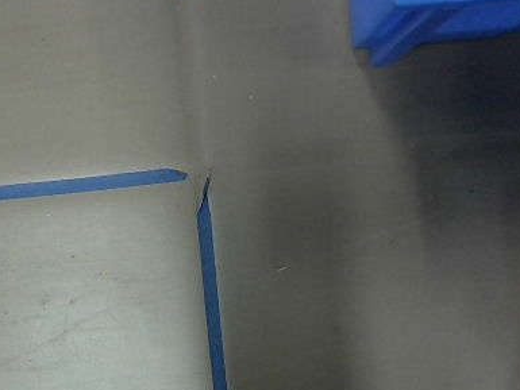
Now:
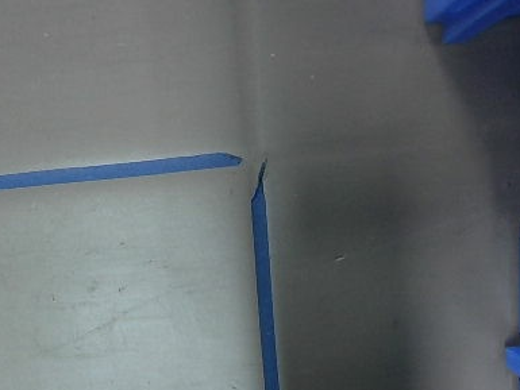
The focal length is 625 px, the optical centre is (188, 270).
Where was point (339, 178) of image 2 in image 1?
[279, 192]
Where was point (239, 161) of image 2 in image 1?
[185, 176]
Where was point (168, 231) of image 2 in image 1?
[117, 244]
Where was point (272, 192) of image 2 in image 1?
[216, 205]
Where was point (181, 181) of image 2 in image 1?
[130, 196]
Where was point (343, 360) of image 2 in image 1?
[288, 366]
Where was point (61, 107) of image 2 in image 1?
[12, 125]
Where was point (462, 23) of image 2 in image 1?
[386, 47]
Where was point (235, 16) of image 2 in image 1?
[178, 40]
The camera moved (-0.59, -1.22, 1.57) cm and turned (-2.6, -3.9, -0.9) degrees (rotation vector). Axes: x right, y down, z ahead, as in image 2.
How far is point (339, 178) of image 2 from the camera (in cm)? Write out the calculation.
Match in image 1: (279, 192)
Lens distortion: small
Without the rotation = (279, 192) rotated by (2.6, 3.9, 0.9) degrees = (325, 164)
Parallax in x = 325 - 339 = -14 px
Pixels from centre = 325 - 188 = 137 px
Depth = (focal length × move right - pixels from centre × move ahead) / parallax = (625 × (-0.59) - 137 × 1.57) / (-14) = (-368.75 - 215.09) / (-14) = -583.84 / (-14) = 41.7 cm
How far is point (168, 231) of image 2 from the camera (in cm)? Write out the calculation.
Match in image 1: (117, 244)
Lens distortion: small
Without the rotation = (117, 244) rotated by (2.6, 3.9, 0.9) degrees = (160, 215)
Parallax in y = 215 - 231 = -16 px
Pixels from centre = 215 - 270 = -55 px
Depth = (focal length × move down - pixels from centre × move ahead) / parallax = (625 × (-1.22) - (-55) × 1.57) / (-16) = (-762.5 - (-86.35)) / (-16) = -676.15 / (-16) = 42.3 cm
